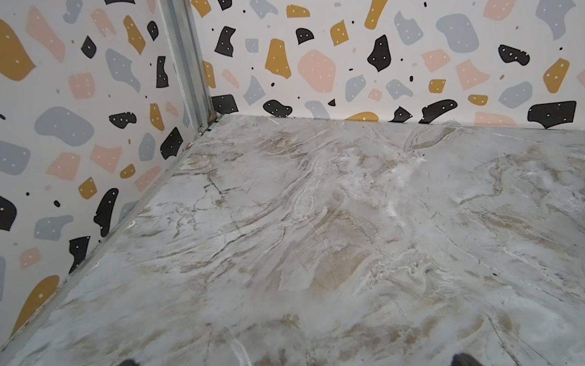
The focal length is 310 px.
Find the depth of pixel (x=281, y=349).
Approximately 20.6 cm
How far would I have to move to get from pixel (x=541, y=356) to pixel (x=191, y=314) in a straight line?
Approximately 23.8 cm
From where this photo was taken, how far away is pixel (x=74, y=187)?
Approximately 33.6 cm
